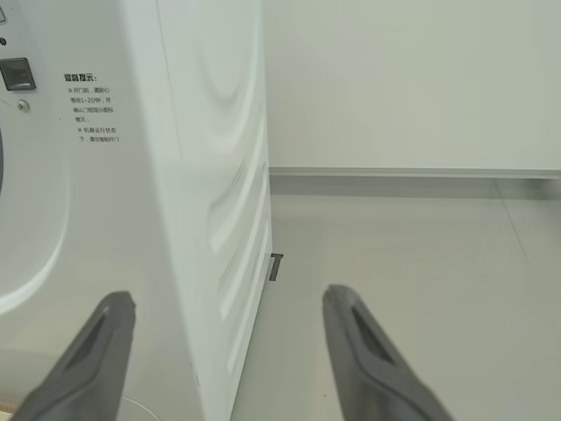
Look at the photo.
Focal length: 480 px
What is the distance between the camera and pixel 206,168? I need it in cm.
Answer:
43.8 centimeters
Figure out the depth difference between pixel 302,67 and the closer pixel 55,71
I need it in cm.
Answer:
65.4 centimeters
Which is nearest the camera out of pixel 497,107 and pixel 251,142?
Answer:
Pixel 251,142
